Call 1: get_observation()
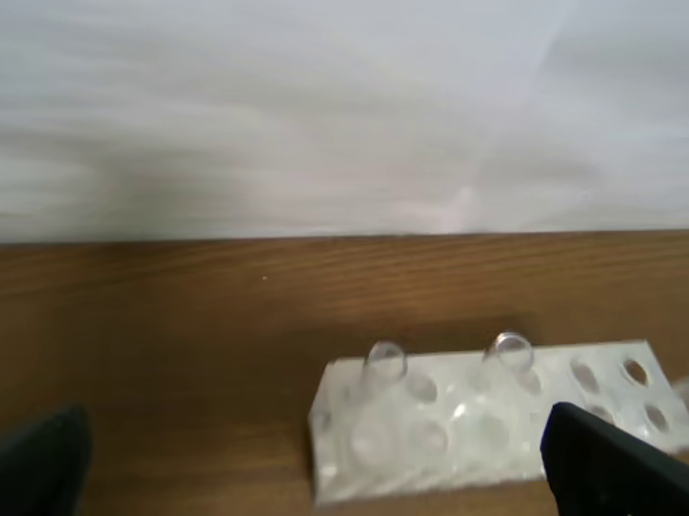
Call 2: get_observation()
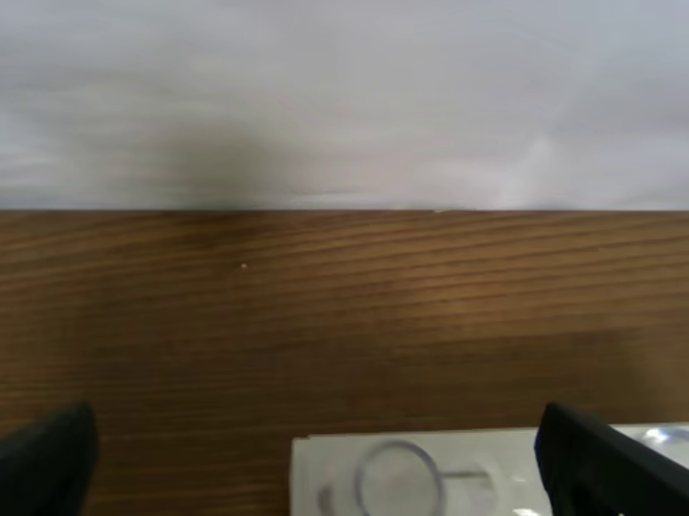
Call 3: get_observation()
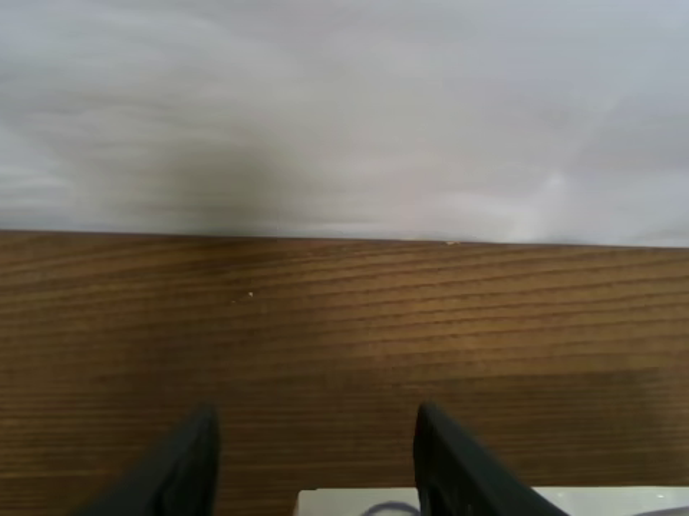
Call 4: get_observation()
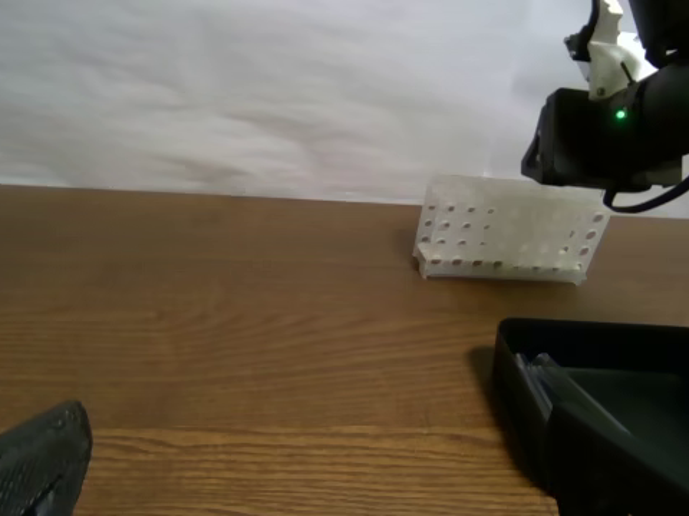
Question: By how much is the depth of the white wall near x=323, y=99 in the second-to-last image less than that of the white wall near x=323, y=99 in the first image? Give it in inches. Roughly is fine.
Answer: 3

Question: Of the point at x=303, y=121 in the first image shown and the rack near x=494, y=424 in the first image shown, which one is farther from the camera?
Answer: point at x=303, y=121 in the first image shown

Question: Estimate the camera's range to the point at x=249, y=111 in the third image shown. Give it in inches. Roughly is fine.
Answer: 8

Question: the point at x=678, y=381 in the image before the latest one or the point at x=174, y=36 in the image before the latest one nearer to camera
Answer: point at x=174, y=36 in the image before the latest one

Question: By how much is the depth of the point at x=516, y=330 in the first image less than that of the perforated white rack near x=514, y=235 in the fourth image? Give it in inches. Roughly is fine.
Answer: 5

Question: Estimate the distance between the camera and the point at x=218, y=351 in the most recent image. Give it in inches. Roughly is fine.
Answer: 14

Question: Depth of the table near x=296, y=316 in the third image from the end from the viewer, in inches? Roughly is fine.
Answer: 9

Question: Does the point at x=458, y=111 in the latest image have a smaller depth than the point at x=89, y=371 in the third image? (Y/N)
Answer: N

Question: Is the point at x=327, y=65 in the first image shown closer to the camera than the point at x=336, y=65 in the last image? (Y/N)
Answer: Y

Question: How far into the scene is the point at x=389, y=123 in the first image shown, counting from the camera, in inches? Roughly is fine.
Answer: 11

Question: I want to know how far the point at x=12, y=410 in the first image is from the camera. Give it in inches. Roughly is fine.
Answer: 11

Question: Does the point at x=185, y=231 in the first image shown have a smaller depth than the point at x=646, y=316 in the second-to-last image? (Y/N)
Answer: N

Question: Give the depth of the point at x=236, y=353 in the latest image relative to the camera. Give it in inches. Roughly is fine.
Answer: 14

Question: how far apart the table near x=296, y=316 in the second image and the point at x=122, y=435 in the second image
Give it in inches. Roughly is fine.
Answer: 4

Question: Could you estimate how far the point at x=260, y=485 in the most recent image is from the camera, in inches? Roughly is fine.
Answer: 11

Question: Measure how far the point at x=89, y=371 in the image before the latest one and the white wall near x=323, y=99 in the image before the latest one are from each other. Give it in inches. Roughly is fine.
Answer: 7

